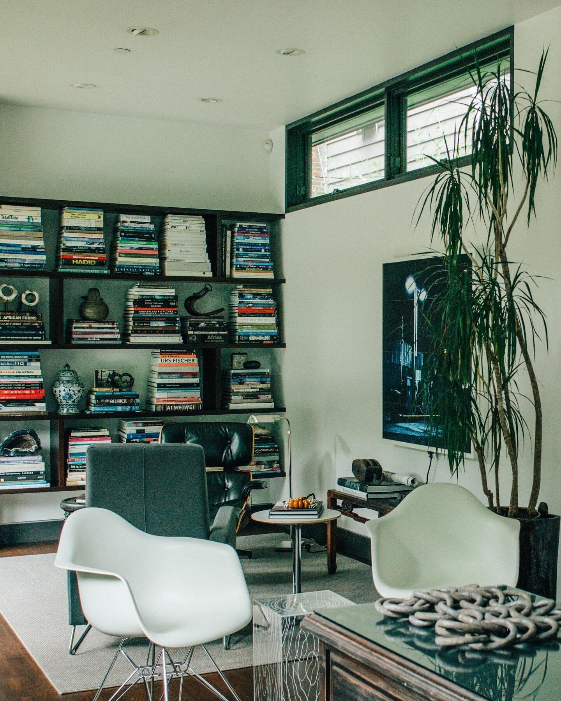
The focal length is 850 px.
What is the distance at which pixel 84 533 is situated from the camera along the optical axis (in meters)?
3.17

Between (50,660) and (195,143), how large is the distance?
4.14 metres

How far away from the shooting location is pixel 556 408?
161 inches

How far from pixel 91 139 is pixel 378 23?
8.96 ft

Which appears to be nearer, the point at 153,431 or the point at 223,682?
the point at 223,682

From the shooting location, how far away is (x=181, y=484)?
12.1ft

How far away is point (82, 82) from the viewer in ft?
17.8

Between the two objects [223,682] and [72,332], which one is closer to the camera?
[223,682]

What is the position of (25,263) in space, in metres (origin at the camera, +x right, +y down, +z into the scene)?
(-1.76, -0.60, 5.84)

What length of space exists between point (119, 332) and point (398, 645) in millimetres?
4320

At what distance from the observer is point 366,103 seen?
5715 mm

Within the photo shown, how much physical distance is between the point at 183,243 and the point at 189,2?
2.47 metres

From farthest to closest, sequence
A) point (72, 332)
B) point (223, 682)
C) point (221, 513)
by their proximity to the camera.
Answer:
point (72, 332) → point (221, 513) → point (223, 682)

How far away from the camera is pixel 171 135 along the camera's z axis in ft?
21.4

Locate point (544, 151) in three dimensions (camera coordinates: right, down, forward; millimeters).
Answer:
(1261, -952, 4047)

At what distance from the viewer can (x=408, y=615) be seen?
2395mm

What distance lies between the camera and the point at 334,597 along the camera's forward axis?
3.42 m

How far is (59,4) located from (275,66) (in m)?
1.40

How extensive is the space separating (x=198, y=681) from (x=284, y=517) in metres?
1.15

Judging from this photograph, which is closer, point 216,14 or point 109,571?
point 109,571

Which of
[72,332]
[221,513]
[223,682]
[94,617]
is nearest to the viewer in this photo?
[94,617]

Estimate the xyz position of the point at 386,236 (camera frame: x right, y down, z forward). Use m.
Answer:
(0.67, -0.73, 5.39)

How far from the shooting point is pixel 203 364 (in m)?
6.63
